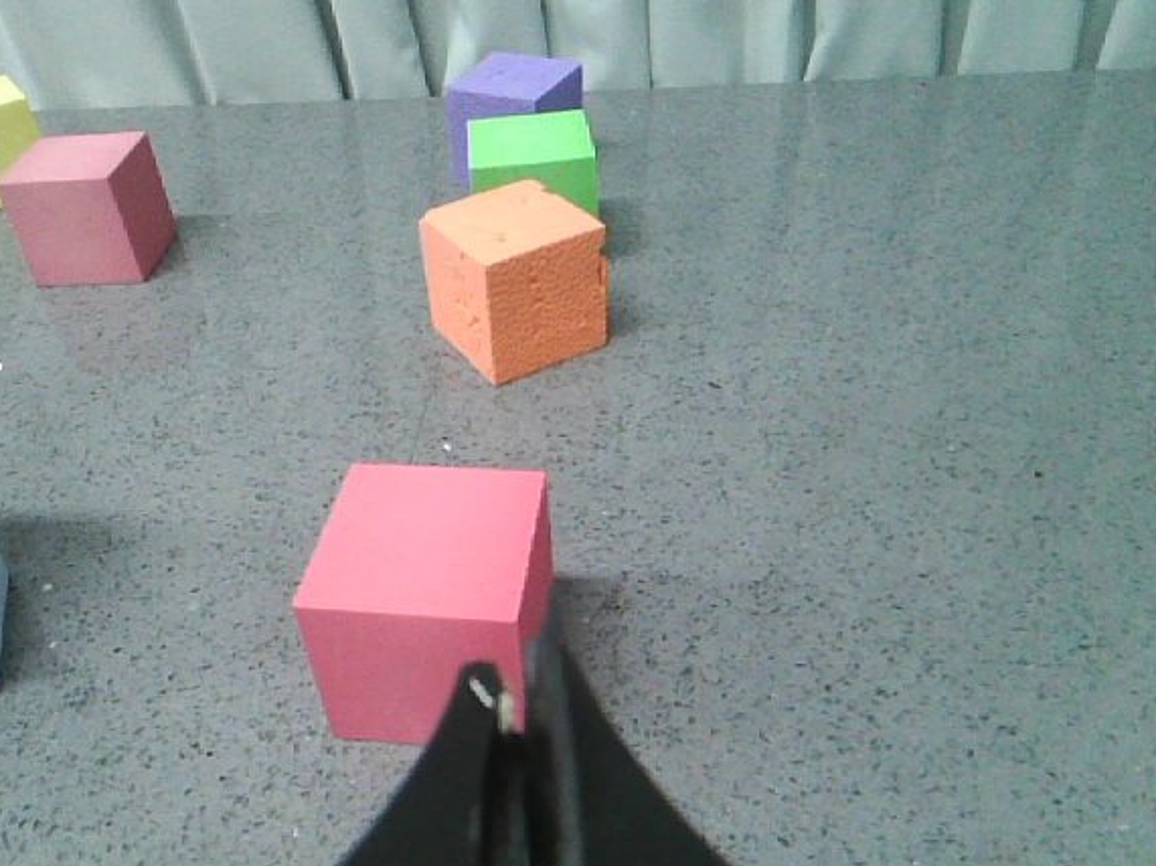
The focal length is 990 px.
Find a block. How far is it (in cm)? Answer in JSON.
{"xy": [430, 575], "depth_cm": 27.2}
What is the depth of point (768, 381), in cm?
42.9
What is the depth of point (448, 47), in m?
0.719
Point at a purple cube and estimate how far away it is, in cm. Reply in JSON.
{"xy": [511, 81], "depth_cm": 56.8}
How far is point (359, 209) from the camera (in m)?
0.595
